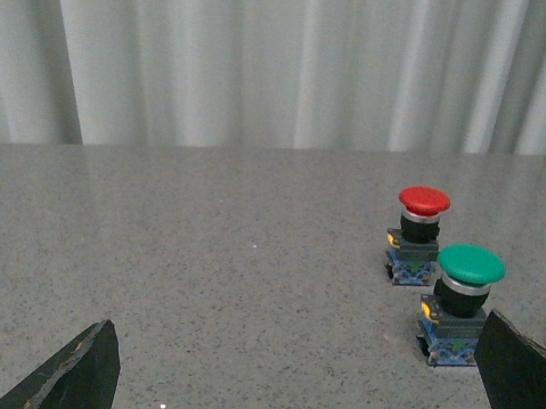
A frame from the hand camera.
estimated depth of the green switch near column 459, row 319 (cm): 28
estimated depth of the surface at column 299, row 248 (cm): 43
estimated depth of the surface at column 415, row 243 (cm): 37
